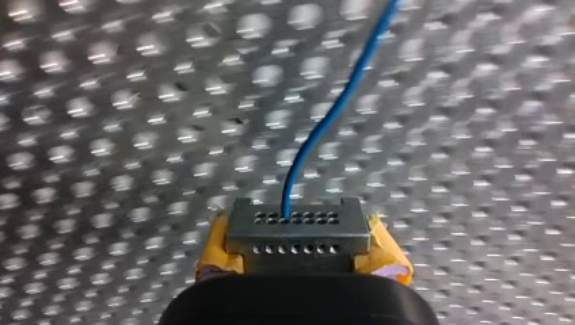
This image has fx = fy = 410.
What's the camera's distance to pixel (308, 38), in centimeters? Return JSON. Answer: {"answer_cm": 16.0}
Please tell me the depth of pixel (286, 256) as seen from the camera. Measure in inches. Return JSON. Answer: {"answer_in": 4.7}
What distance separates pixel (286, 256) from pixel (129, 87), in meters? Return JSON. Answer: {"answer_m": 0.101}
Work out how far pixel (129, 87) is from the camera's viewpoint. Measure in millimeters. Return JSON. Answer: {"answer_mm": 169}
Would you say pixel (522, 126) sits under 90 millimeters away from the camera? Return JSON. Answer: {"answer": false}
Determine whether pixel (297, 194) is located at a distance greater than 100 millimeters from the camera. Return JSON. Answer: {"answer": true}
